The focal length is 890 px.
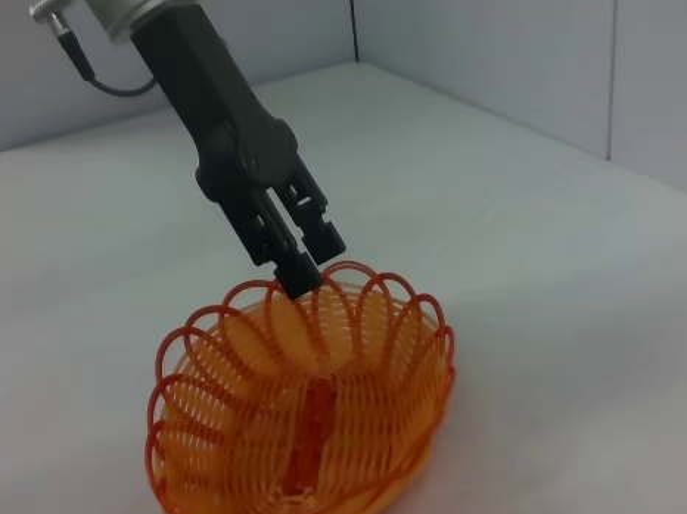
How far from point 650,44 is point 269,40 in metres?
0.46

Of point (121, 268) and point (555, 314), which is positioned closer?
point (555, 314)

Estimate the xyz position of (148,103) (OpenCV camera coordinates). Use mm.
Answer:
(-195, -153, 889)

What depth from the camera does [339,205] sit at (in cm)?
63.3

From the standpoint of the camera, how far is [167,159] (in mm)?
754

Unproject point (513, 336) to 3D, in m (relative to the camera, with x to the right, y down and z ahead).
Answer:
(0.088, 0.041, 0.465)

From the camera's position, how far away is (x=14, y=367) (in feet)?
1.63

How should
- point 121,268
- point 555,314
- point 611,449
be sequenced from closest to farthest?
point 611,449 < point 555,314 < point 121,268

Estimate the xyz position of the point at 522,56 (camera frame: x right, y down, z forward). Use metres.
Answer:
(0.139, -0.156, 0.698)

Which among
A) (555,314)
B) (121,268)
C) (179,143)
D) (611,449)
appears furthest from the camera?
(179,143)

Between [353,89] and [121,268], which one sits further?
[353,89]

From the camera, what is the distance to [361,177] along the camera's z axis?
67.1cm

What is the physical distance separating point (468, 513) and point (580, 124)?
0.38 metres

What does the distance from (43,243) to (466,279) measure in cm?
30.8

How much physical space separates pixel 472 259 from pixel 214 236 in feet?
0.60

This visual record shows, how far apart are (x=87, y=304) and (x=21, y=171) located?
0.27 metres

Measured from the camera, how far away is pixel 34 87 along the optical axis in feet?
2.76

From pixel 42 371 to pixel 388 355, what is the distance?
0.648 feet

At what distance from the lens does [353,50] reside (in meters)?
0.97

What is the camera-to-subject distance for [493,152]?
0.68 metres

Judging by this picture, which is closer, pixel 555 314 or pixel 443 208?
pixel 555 314

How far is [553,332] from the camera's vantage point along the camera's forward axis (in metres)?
0.47

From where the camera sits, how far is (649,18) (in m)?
0.57
